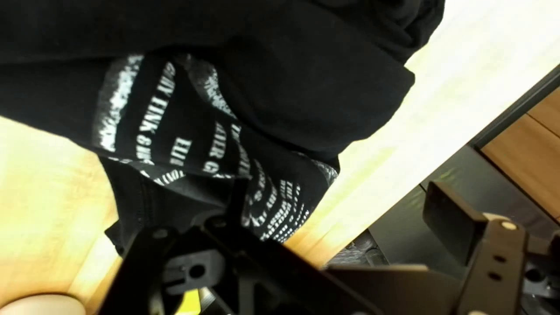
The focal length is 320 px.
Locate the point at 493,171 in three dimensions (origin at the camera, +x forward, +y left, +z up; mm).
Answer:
(1862, -1236, -79)

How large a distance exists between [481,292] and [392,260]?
233.1cm

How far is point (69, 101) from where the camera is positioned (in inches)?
5.06

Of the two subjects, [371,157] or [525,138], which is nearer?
[371,157]

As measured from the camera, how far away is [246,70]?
171 millimetres

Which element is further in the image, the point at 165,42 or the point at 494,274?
the point at 165,42

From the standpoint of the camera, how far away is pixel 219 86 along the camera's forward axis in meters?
0.172

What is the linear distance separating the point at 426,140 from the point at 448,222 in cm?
23.1

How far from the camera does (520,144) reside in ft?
6.143

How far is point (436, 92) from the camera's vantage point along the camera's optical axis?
0.301 meters

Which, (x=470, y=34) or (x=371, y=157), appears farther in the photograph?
(x=371, y=157)

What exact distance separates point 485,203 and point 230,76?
6.871 feet

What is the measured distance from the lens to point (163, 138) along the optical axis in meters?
0.144

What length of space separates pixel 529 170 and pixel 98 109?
222.8cm

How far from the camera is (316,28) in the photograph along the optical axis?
16.1 centimetres

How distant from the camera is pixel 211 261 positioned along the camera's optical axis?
111 mm

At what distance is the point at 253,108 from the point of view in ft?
0.614

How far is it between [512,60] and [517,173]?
191.8cm

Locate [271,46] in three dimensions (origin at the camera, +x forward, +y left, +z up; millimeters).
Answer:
(161, 5, 56)

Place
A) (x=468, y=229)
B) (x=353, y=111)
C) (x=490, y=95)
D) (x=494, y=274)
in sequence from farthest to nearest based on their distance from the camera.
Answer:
1. (x=490, y=95)
2. (x=353, y=111)
3. (x=468, y=229)
4. (x=494, y=274)

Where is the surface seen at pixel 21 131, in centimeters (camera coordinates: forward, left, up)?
(21.2, 17.1, 1.7)

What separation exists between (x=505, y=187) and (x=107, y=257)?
205.8 cm

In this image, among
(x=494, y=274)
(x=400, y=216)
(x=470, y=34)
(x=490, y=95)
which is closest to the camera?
(x=494, y=274)
